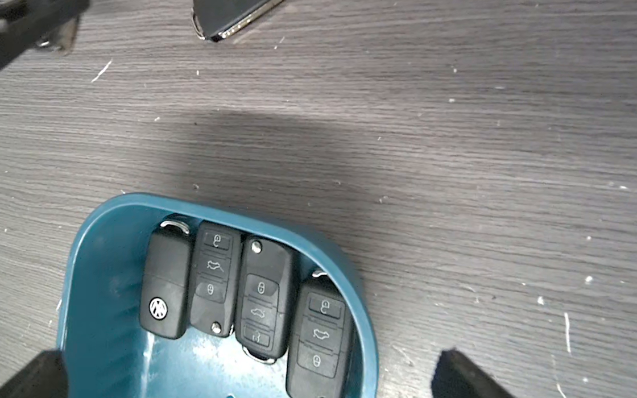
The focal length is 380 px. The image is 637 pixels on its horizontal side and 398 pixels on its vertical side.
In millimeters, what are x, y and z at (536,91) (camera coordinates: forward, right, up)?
(197, 103, 50)

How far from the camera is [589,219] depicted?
0.20m

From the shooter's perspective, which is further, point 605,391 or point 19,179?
point 19,179

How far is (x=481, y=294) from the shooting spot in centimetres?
21.3

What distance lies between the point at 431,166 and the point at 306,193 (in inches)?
2.77

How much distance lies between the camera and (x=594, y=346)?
204 mm

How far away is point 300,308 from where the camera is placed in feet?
0.70

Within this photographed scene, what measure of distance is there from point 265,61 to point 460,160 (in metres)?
0.12

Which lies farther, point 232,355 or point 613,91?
point 232,355

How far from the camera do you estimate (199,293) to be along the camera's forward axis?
0.23 m

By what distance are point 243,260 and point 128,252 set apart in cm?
7.2

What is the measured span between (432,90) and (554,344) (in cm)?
12.7

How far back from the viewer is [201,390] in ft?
0.83

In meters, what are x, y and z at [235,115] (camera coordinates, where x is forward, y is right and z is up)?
(0.238, -0.055, 0.051)

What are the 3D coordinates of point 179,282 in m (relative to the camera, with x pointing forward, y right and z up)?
(0.230, -0.086, -0.047)

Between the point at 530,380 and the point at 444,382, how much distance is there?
136 millimetres

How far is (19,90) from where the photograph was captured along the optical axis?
0.29 metres

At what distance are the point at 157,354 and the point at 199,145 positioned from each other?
0.13 metres

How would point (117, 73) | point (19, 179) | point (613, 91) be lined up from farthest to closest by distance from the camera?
point (19, 179) → point (117, 73) → point (613, 91)

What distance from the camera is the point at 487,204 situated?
8.17 inches

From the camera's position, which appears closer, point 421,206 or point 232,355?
point 421,206

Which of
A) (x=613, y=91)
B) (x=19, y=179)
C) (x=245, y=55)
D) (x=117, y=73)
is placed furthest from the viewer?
(x=19, y=179)

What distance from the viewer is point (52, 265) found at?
0.29 m
